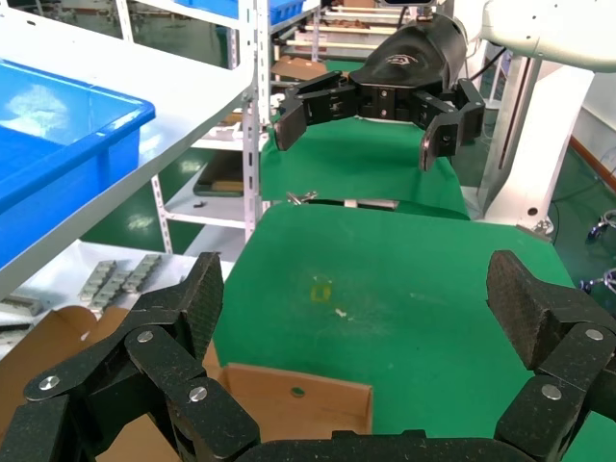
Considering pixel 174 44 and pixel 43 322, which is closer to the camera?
pixel 43 322

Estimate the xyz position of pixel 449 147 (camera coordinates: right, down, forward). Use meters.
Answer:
(0.090, -0.053, 0.264)

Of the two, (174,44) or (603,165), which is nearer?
(603,165)

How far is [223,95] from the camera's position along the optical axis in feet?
2.078

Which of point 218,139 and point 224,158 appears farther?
point 224,158

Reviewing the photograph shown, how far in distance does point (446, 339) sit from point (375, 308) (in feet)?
0.371

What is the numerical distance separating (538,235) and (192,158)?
2.492 metres

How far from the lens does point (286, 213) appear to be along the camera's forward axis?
0.874 metres

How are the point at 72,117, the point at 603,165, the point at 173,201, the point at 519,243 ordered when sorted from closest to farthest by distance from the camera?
the point at 72,117 → the point at 519,243 → the point at 173,201 → the point at 603,165

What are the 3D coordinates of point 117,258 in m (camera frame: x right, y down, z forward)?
(-0.418, 0.061, 0.938)

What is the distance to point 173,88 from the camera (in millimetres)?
626

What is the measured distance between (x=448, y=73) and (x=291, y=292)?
43.3 centimetres

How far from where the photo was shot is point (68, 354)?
0.493 meters

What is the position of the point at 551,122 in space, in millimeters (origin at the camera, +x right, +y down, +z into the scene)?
(970, -431, 1621)

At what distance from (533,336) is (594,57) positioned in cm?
53.0

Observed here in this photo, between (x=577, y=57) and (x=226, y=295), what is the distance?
23.08 inches

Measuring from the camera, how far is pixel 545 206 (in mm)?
1799

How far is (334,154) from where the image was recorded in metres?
1.347

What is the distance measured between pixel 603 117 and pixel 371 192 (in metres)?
2.619

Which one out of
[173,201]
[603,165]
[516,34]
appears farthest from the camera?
[603,165]

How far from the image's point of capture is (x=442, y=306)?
65.2cm

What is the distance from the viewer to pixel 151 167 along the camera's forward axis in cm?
43.9

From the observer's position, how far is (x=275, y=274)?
71.2cm
